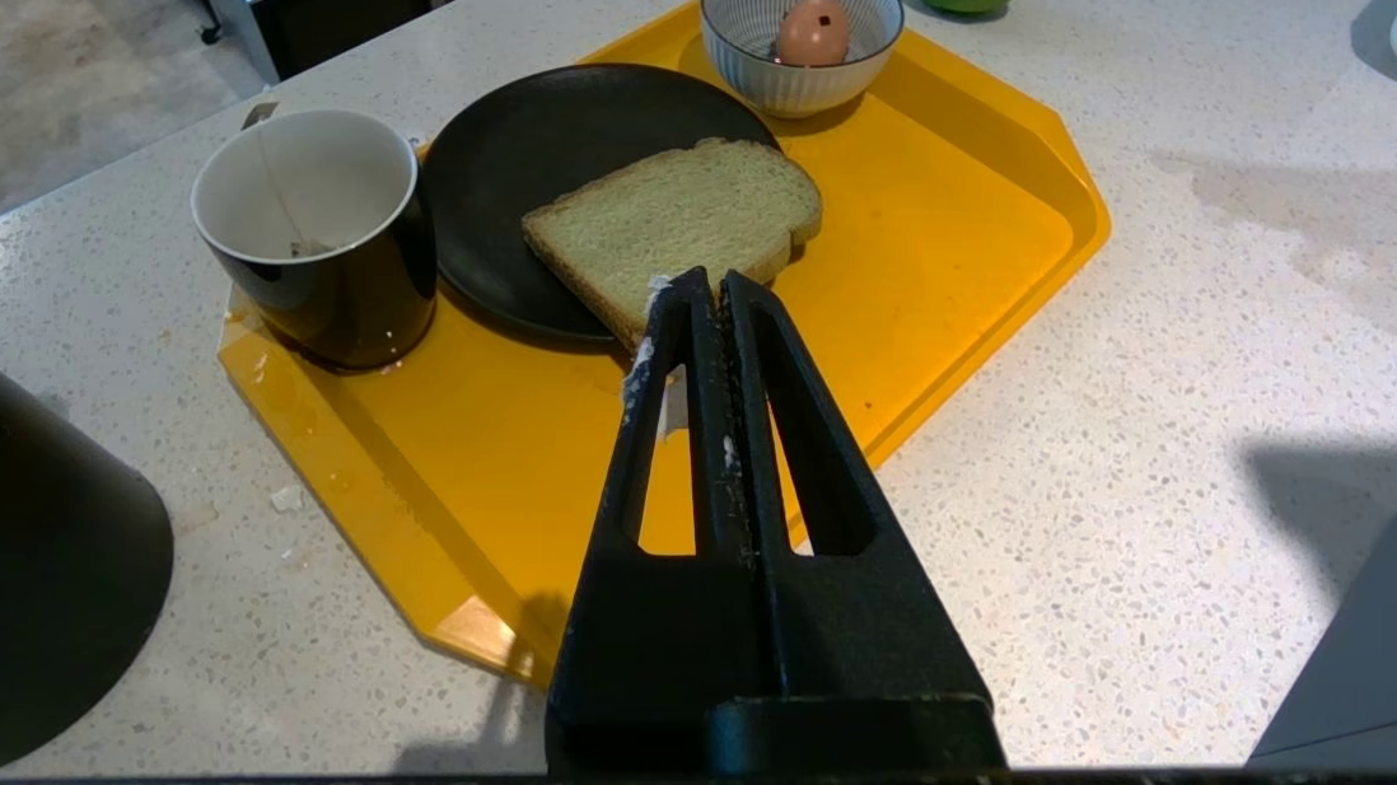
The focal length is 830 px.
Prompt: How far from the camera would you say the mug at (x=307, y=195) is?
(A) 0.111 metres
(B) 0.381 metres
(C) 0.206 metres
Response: B

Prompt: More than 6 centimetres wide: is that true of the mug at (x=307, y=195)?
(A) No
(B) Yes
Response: B

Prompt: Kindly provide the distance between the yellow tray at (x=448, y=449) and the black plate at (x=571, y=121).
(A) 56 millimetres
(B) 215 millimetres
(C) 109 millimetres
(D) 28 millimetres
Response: B

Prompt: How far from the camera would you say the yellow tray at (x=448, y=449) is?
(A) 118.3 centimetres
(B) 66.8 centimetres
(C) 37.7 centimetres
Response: C

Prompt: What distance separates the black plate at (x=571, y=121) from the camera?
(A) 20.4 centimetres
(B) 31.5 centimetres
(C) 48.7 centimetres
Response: C

